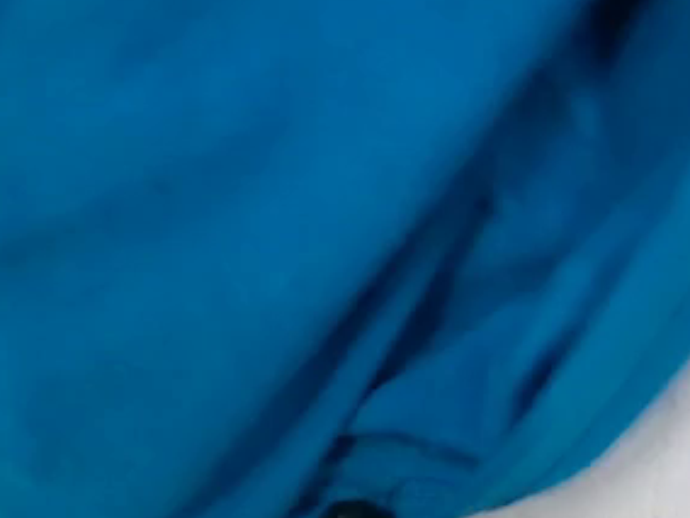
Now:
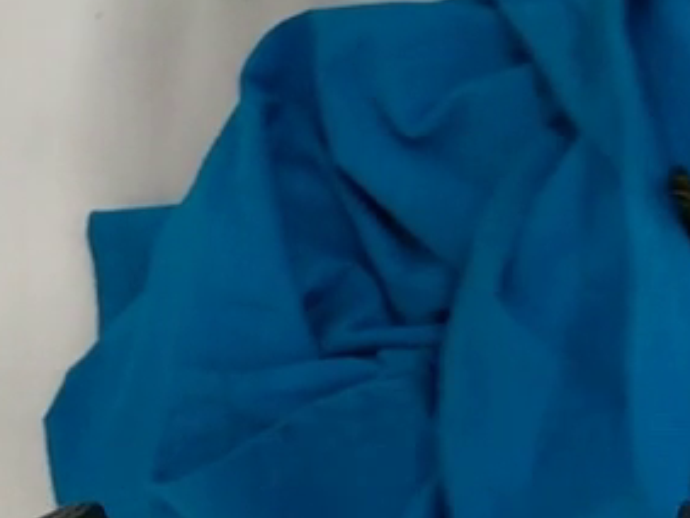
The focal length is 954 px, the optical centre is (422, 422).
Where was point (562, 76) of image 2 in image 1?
out of view
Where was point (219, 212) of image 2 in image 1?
out of view
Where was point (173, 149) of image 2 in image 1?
out of view
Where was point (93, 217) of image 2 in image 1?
out of view
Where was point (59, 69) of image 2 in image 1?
out of view
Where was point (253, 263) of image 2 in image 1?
out of view
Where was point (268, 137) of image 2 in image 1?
out of view
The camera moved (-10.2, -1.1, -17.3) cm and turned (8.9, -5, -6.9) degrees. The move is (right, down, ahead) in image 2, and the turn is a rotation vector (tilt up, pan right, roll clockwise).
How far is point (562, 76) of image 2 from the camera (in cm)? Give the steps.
Same point in image 1: out of view, so can't triangulate
Estimated depth: about 28.8 cm
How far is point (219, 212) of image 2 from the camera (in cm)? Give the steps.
Same point in image 1: out of view, so can't triangulate
Estimated depth: about 33.2 cm
